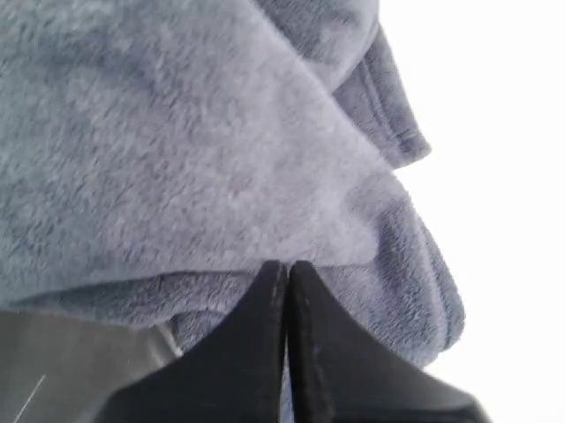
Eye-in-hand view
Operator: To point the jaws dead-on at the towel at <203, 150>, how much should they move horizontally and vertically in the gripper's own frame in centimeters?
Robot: Left by 2.7 centimeters / up by 3.7 centimeters.
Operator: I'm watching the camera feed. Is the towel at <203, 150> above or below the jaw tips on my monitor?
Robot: Above.
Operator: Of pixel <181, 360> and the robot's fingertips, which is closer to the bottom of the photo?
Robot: Pixel <181, 360>.
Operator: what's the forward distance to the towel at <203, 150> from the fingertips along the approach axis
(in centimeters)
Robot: Approximately 3.9 centimeters.
